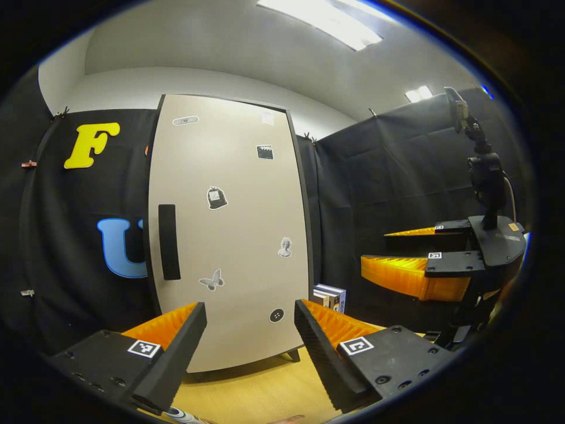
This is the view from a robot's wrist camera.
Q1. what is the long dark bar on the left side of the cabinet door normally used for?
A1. pulling the door open

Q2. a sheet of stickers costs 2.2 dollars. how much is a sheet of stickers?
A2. a sheet of stickers costs 2.2 dollars.

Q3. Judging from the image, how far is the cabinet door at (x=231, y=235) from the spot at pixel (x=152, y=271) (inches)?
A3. 7.1

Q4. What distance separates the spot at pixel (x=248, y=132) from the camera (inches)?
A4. 16.9

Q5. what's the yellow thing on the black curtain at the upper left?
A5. a letter f

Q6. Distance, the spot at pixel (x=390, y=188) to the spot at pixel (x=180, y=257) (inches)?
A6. 49.1

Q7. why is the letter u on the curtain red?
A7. it isn't red, the letter u is blue.

